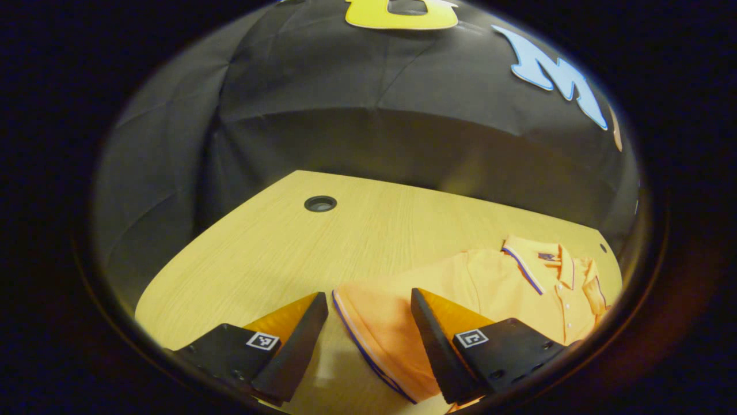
Which is nearer to the camera, would you say: the wooden bench at (276, 253) or the spot at (369, 105)? The wooden bench at (276, 253)
Which is nearer to the camera, would you say: the spot at (387, 119) or the orange polo shirt at (506, 283)? The orange polo shirt at (506, 283)
Which is nearer to the camera, would you say: the spot at (272, 133) or the spot at (378, 300)? The spot at (378, 300)
Which is nearer to the camera, would you say: the spot at (492, 267) or the spot at (257, 294)? The spot at (257, 294)
Report the depth value at the spot at (518, 206). Measure in millimeters. 352 millimeters
I want to know how far the spot at (369, 105) is from the orange polo shirt at (506, 283). Measure in millimeters. 431 millimeters
